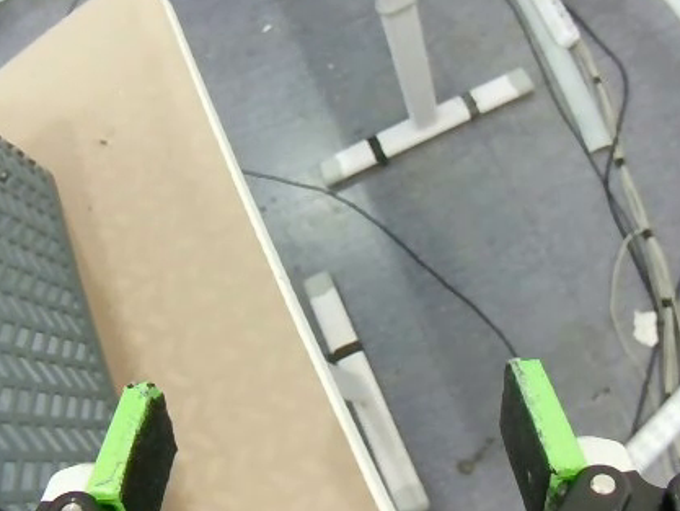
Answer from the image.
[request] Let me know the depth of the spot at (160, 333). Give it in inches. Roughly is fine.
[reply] 13 inches.
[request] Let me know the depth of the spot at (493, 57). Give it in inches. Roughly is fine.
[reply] 50 inches.
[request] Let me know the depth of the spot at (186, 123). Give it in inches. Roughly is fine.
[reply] 14 inches.
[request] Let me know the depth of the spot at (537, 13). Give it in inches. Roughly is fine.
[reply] 50 inches.
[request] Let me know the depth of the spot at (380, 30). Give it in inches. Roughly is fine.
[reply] 54 inches.
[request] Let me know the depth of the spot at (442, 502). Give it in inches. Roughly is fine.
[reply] 42 inches.
